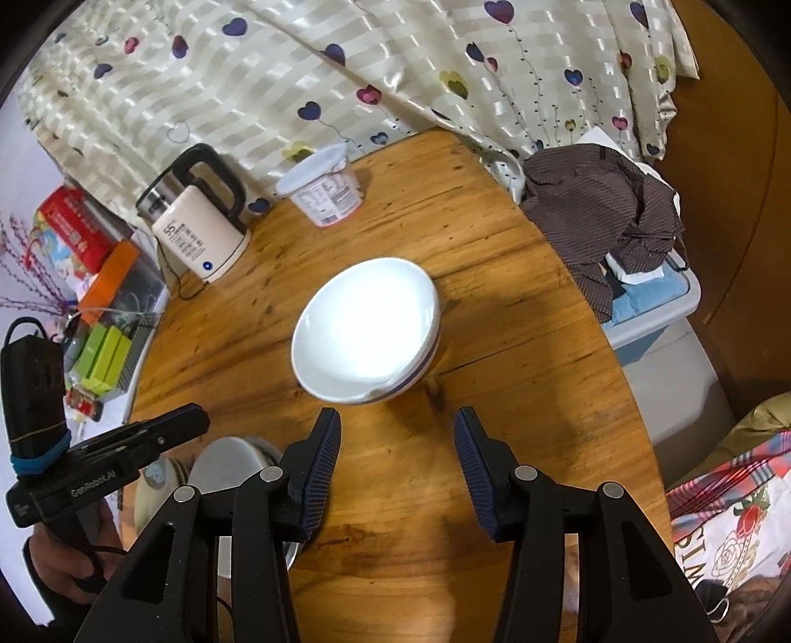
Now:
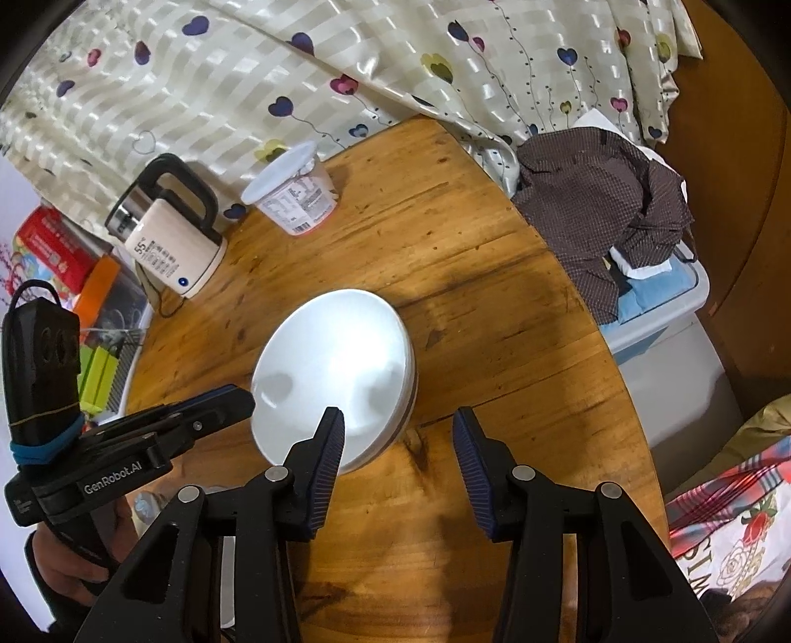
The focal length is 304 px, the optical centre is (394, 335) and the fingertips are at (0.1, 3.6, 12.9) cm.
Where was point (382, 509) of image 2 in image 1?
[403, 447]
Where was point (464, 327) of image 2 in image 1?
[475, 298]
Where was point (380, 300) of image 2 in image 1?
[413, 266]
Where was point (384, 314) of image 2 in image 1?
[415, 280]
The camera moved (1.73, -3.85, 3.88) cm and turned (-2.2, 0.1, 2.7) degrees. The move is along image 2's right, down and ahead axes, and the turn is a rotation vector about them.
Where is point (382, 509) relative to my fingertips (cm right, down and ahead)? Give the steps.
In image 1: (403, 447)
Lens distortion: too large to triangulate
Estimated depth ≈ 17.0 cm
Right of the camera ≈ -0.8 cm
Down from the camera ≈ 11.0 cm
From the fingertips = (right, down, depth) − fingertips = (-0.8, 11.0, 17.0) − (0.1, 3.6, 12.9) = (-0.9, 7.4, 4.1) cm
Would closing now pinch that exact spot? no
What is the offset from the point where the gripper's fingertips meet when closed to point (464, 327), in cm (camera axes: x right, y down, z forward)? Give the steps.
In image 1: (475, 298)
Lens distortion: small
With the camera's turn undone = (475, 298) rotated by (2.2, -0.1, -2.7) degrees = (473, 282)
Disparity in y = 282 − 327 = -45 px
Pixels from centre = 282 − 335 = -53 px
Depth = (focal length × move down − pixels from centre × move ahead) / disparity = (304 × (-3.85) − (-53) × 3.88) / (-45) = (-1170.4 − (-205.64)) / (-45) = -964.76 / (-45) = 21.4 cm
Right of the camera = (x − centre x) × depth / focal length = (464 − 394) × 21.4 / 304 = 4.9 cm
Down from the camera = (y − centre y) × depth / focal length = (327 − 335) × 21.4 / 304 = -0.6 cm
From the fingertips = (right, down, depth) − fingertips = (4.9, -0.6, 21.4) − (0.1, 3.6, 12.9) = (4.8, -4.2, 8.5) cm
Would closing now pinch that exact spot? no
